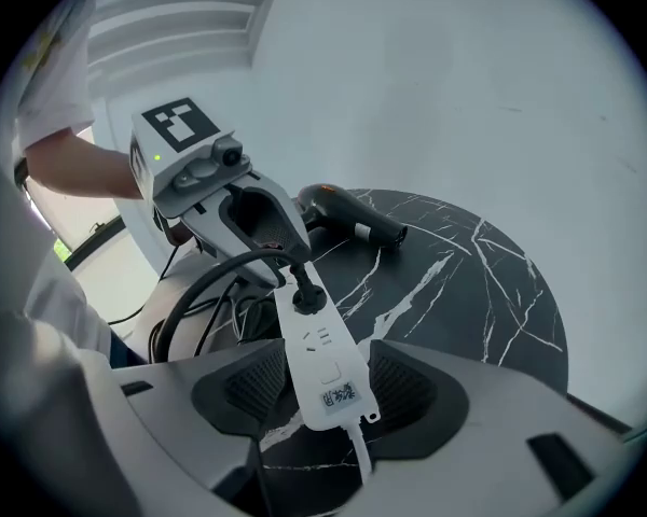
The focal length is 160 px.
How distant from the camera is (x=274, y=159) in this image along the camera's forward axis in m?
0.97

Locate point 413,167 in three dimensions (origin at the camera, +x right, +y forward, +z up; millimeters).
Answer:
(293, 448, 300)

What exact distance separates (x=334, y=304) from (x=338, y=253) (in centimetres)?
10.2

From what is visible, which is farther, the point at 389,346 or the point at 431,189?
the point at 431,189

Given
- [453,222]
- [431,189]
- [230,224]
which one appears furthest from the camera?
[431,189]

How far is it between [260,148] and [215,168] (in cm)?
115.4

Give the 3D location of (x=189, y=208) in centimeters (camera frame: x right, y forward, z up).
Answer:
(-10.7, 10.6, 4.0)

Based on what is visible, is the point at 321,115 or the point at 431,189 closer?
the point at 431,189

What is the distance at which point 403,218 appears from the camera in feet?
1.11

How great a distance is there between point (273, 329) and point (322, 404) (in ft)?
0.31

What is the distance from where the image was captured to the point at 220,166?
11.4 cm

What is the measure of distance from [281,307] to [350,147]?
0.66 metres

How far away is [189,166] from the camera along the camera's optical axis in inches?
3.93

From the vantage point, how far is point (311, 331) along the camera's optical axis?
131mm

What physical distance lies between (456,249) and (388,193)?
13.41 inches

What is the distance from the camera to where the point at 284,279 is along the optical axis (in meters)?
0.14

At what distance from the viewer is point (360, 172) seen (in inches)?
23.69

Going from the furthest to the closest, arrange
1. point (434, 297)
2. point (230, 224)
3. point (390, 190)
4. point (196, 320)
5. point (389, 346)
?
point (390, 190)
point (196, 320)
point (434, 297)
point (230, 224)
point (389, 346)

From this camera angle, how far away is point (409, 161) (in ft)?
1.46

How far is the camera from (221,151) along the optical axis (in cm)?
10.6

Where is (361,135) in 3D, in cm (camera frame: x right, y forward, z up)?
(14.0, 51.2, 46.4)

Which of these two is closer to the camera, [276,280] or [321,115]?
[276,280]
